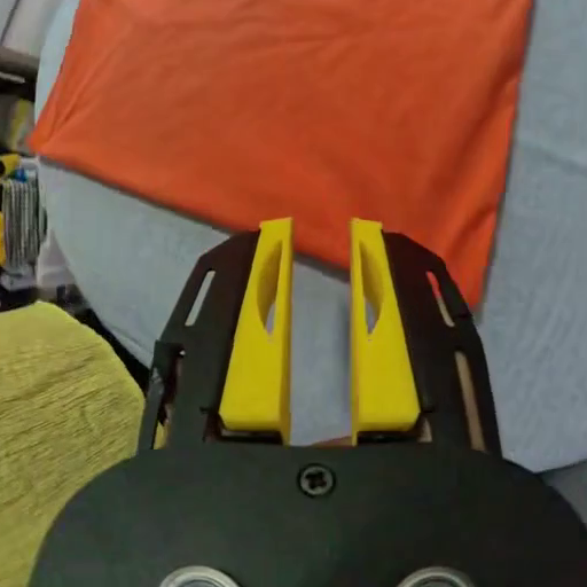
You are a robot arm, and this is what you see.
(1) Need depth of the point at [533, 245] from the camera.
Solution: approx. 215 millimetres
(2) If I'm looking through this camera, how far away is the point at [315, 383]?
Solution: approx. 328 millimetres
(3) Please tell me the depth of the point at [532, 337] as seen from the camera.
Solution: approx. 229 millimetres
(4) Okay, the point at [408, 18] versus the point at [118, 131]: which one's closer to the camera?
Solution: the point at [408, 18]
(5) Taking depth into account, what's the distance between the point at [408, 18] and the point at [532, 337]?
Solution: approx. 309 millimetres
